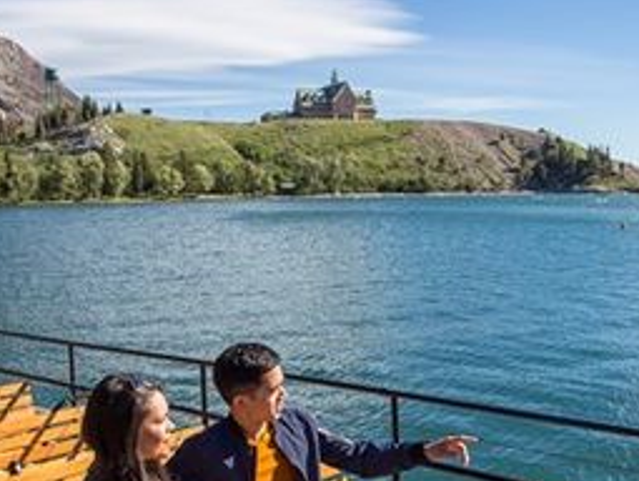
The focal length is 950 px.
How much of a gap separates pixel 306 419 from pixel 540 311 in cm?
4078

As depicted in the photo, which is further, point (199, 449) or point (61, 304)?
point (61, 304)

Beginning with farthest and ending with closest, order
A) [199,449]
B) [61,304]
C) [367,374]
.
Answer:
[61,304] → [367,374] → [199,449]

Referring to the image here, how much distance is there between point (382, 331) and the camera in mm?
38208

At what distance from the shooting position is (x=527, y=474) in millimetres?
19728

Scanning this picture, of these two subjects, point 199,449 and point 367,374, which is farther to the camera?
point 367,374

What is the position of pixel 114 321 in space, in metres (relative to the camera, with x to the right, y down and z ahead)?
(-8.90, 3.53, 40.26)

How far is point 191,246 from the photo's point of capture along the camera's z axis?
3112 inches

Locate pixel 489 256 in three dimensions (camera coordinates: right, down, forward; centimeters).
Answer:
(1277, 139, 7345)

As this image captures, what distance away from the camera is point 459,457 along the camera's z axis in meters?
4.50

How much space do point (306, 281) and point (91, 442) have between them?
52.9 m

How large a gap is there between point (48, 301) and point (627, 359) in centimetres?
2820

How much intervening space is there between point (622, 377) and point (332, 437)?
26750 mm

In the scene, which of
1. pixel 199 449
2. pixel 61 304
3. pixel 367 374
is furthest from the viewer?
pixel 61 304

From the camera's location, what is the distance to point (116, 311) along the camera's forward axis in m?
43.2

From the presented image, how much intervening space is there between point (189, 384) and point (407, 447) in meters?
23.9

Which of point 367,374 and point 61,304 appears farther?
point 61,304

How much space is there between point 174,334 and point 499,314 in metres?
15.1

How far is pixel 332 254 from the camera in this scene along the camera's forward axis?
243ft

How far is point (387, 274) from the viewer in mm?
60114

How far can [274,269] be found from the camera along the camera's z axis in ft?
204

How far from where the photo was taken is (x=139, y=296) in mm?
48251

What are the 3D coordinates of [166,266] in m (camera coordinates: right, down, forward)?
(-10.22, 1.80, 62.62)
